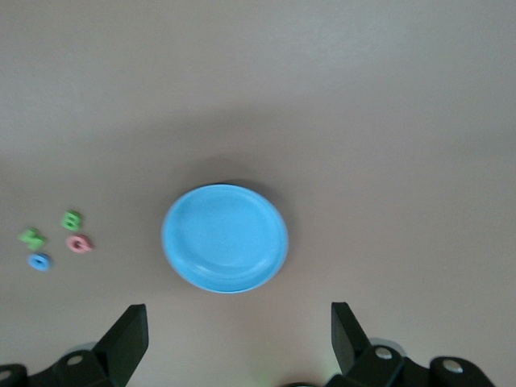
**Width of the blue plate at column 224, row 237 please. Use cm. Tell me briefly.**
20 cm

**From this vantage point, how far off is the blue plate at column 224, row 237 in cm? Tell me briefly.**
Close to 52 cm.

